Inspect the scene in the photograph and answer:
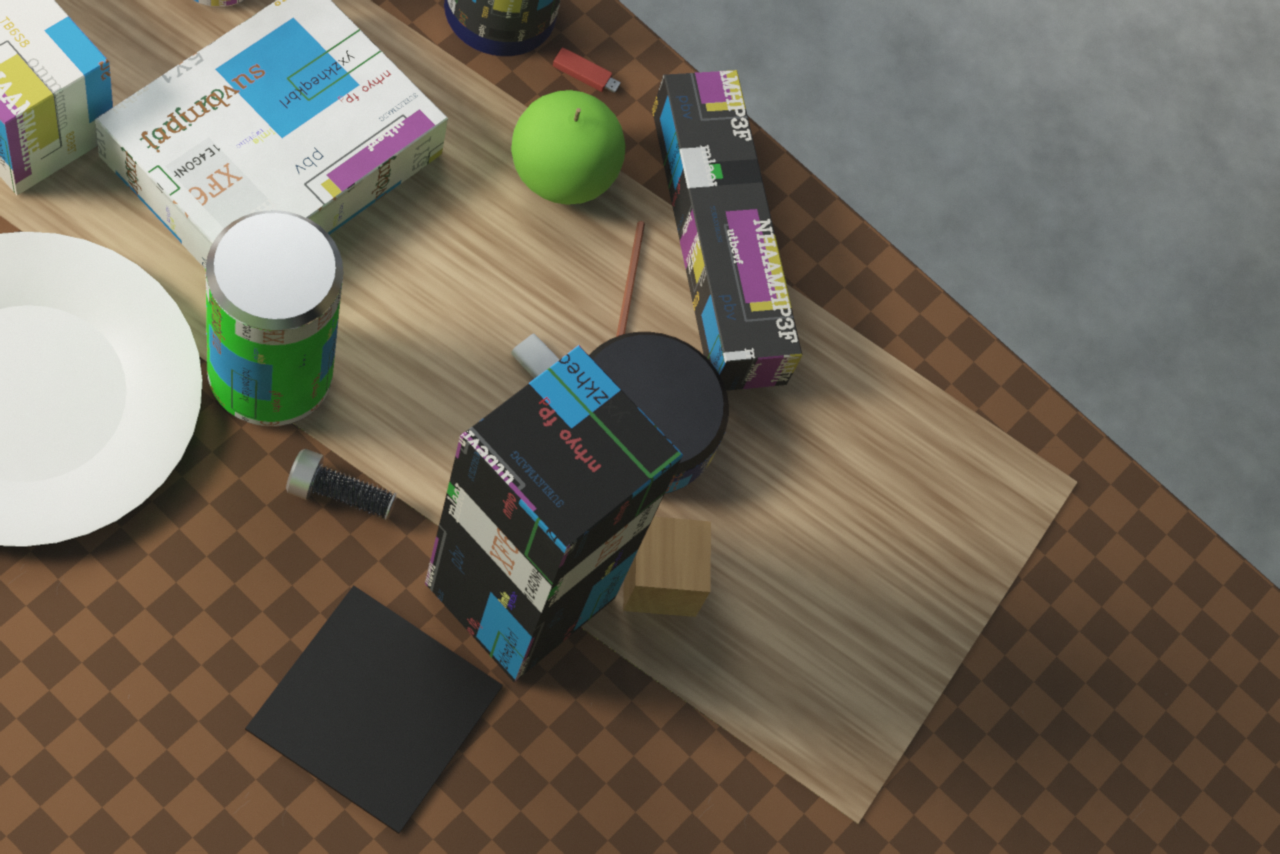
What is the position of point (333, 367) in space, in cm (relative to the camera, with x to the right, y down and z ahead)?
(-16.1, -3.1, 115.4)

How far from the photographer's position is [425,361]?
1.190m

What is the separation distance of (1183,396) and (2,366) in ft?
4.183

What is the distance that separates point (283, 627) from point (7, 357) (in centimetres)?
20.5

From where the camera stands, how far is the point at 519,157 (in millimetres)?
1211

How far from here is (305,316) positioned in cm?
105.5

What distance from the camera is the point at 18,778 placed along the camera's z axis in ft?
3.488

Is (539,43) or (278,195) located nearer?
(278,195)

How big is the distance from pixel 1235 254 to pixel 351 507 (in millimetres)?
1279

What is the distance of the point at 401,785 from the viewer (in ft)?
3.578

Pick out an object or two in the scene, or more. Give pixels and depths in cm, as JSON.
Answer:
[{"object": "cube", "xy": [670, 569], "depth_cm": 112.2}, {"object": "plug", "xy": [585, 71], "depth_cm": 127.8}]

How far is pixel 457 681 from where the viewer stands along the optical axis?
111.7 centimetres

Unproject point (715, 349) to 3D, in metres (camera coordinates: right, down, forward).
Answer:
(0.041, -0.042, 1.194)

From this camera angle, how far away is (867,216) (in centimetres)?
211.5

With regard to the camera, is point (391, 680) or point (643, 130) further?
point (643, 130)

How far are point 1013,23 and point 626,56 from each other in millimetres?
1041

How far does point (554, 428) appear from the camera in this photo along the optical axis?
97.4 cm
